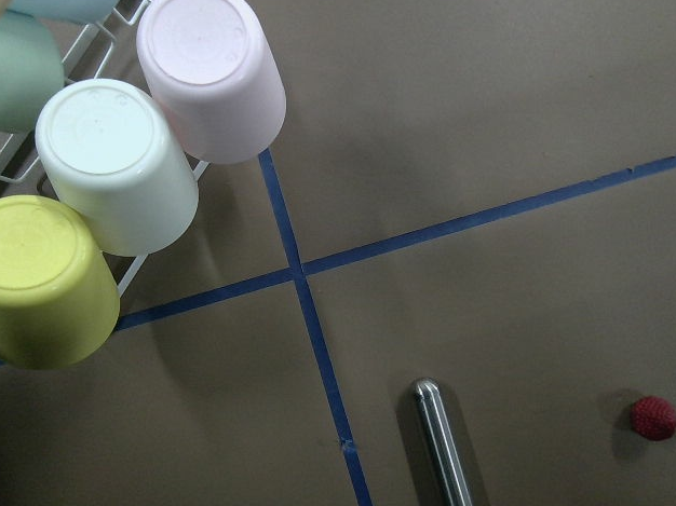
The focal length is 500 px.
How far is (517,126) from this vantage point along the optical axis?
382 millimetres

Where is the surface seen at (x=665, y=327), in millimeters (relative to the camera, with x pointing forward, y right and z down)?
(377, 247, 56)

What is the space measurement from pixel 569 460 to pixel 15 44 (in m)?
0.449

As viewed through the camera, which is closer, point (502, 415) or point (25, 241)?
point (25, 241)

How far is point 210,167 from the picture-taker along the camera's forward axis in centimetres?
37.7

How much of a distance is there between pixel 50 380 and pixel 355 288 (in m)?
0.236

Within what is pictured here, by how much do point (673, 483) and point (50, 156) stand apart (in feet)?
1.512

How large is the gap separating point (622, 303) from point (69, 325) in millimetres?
370

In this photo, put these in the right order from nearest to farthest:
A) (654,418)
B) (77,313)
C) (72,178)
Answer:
(72,178)
(77,313)
(654,418)

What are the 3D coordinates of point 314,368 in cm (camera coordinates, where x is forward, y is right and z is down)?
(37.2, -1.7, 8.6)

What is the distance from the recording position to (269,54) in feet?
0.814

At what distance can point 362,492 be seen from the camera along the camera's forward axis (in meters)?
0.369

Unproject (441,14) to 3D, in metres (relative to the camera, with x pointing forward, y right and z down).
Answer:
(0.385, 0.079, -0.182)

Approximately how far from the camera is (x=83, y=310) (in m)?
0.248

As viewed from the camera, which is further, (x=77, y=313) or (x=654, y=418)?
(x=654, y=418)

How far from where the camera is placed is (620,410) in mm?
374

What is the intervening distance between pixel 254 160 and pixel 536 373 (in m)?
0.265

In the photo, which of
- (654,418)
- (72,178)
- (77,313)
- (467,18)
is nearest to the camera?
(72,178)

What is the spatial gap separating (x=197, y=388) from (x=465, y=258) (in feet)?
0.730

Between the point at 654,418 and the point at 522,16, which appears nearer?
the point at 654,418

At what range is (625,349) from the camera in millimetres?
376

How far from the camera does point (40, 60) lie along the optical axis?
28.4 cm

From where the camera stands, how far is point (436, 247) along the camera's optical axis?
377mm
